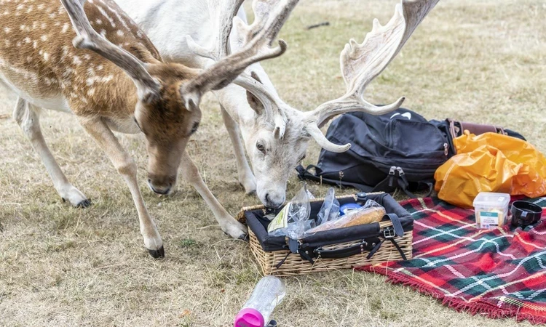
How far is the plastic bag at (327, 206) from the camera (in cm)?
401.6
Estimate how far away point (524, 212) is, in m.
4.16
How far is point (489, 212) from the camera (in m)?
4.28
